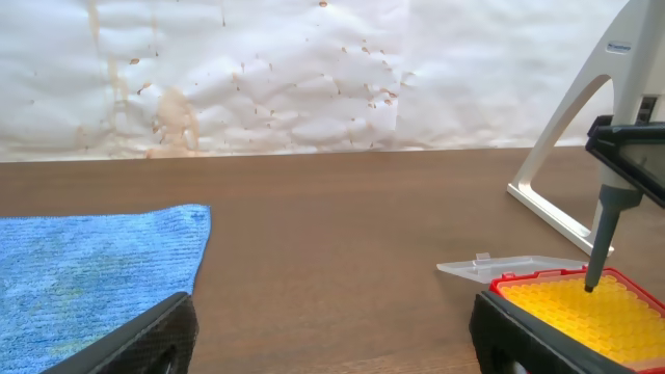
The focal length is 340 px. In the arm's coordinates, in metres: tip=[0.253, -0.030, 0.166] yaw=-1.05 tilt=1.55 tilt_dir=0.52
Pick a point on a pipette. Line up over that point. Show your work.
Pipette: pixel (615, 197)
Going straight down, the gripper lands: below the image
Error right in the image ≈ 0.165 m
Error up in the image ≈ 0.114 m
Image right, in the arm's axes = (cos(yaw), sin(yaw)) = (cos(-1.05), sin(-1.05)) = (0.498, -0.867)
Image up, in the arm's axes = (-sin(yaw), cos(yaw)) = (0.867, 0.498)
Move = error right × image right + error up × image up = 0.165 × (0.498, -0.867) + 0.114 × (0.867, 0.498) = (0.181, -0.086) m
Goal = tip + move = (0.253, -0.030) + (0.181, -0.086) = (0.434, -0.116) m
Distance to move = √(0.181² + (-0.086)²) = 0.200 m
Lined up before the move (within 0.02 m)? 0.200 ≥ 0.02, so no
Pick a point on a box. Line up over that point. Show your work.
Box: pixel (582, 305)
Going straight down, the gripper lands: below the image
Error right in the image ≈ 0.197 m
Error up in the image ≈ 0.129 m
Image right, in the arm's axes = (cos(yaw), sin(yaw)) = (cos(-1.05), sin(-1.05)) = (0.498, -0.867)
Image up, in the arm's axes = (-sin(yaw), cos(yaw)) = (0.867, 0.498)
Move = error right × image right + error up × image up = 0.197 × (0.498, -0.867) + 0.129 × (0.867, 0.498) = (0.210, -0.107) m
Goal = tip + move = (0.253, -0.030) + (0.210, -0.107) = (0.463, -0.137) m
Distance to move = √(0.210² + (-0.107)²) = 0.236 m
Lined up before the move (within 0.02 m)? 0.236 ≥ 0.02, so no
